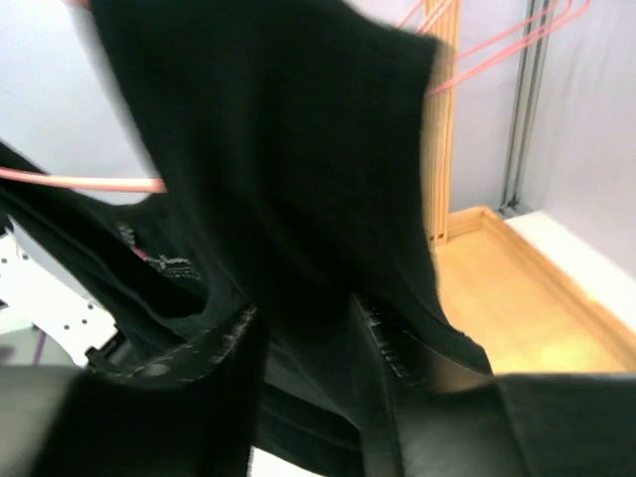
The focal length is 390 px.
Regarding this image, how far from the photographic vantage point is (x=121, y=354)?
0.47 metres

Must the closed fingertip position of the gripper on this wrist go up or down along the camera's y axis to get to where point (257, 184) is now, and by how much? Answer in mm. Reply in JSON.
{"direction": "up", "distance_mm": 37}

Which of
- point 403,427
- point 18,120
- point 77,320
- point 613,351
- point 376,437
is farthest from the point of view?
point 18,120

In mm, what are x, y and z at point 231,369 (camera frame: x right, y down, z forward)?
(-18, 27, 82)

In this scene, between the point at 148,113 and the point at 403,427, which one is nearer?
the point at 403,427

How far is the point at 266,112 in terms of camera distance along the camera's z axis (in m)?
0.11

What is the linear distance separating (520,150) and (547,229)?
17.3 centimetres

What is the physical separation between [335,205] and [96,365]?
45.8cm

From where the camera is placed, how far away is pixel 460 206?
34.65 inches

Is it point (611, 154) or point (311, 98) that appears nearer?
point (311, 98)

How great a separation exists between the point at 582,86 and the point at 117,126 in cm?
76.3

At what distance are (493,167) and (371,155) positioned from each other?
824 mm

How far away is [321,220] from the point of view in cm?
12.4

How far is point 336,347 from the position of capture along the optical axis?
15.0 centimetres

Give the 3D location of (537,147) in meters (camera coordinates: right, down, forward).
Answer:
(0.439, -0.189, 0.773)

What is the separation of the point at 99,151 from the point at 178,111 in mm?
643

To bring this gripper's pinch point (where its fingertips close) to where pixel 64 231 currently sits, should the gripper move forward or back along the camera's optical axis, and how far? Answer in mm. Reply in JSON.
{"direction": "forward", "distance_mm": 111}

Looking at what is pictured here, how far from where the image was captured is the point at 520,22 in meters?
0.67

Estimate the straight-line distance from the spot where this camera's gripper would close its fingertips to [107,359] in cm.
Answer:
42.0

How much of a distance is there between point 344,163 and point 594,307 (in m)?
0.59

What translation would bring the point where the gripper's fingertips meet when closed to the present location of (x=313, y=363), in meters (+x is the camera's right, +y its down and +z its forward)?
(0.002, 0.027, 0.002)

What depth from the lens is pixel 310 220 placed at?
12.4 centimetres

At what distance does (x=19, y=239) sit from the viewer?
0.48 metres

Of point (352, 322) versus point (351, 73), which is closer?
point (351, 73)

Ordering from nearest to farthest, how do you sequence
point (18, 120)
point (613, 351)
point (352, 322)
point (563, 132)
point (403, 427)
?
point (403, 427), point (352, 322), point (613, 351), point (18, 120), point (563, 132)

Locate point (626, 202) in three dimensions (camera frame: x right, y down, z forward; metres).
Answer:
(0.485, -0.062, 0.605)

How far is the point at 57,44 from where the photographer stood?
54.9 cm
